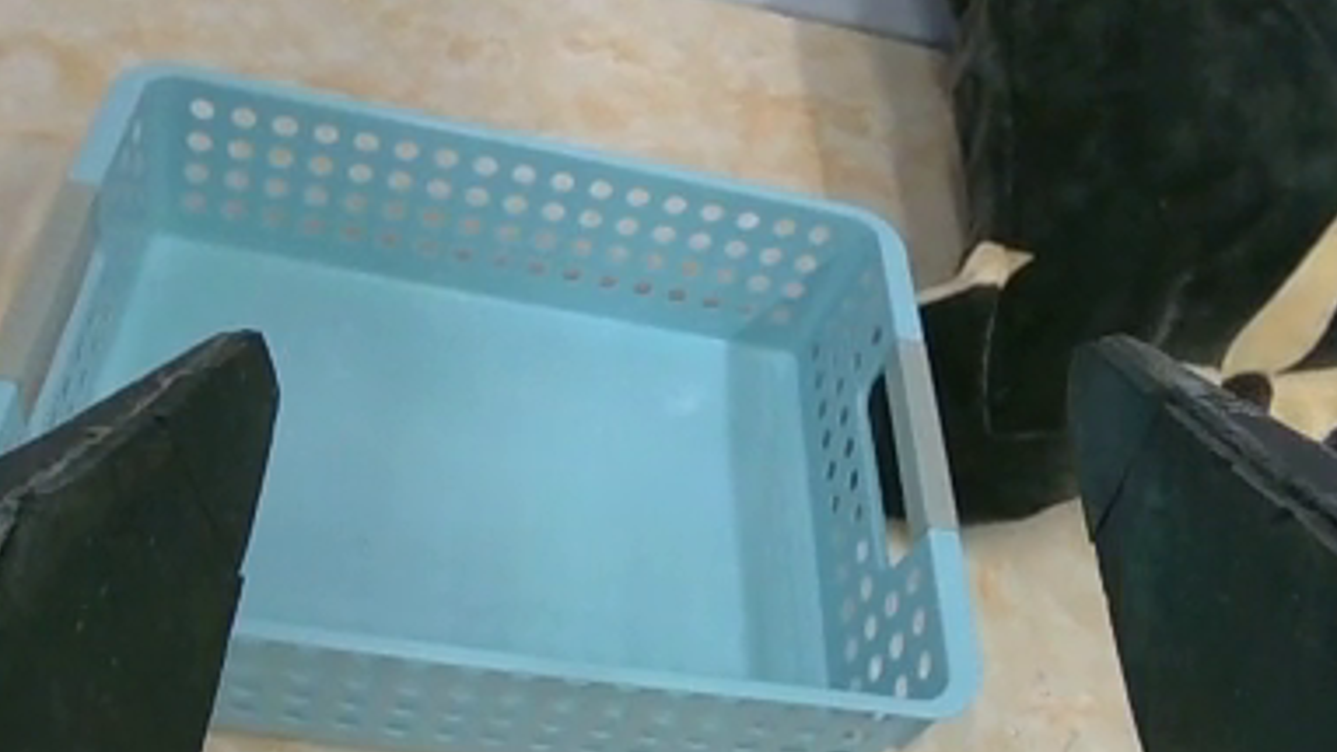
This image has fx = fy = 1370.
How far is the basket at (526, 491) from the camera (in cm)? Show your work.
True span: about 21.4 cm
Edge pixels: (423, 750), (551, 145)
Span in the image = sqrt((551 - 423)^2 + (750 - 145)^2) = 618 px
Distance from the camera = focal length * true span / span in the image = 1370 * 21.4 / 618 = 47.4 cm
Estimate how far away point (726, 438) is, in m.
0.54
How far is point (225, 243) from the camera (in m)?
0.53
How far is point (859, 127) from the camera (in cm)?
71.6
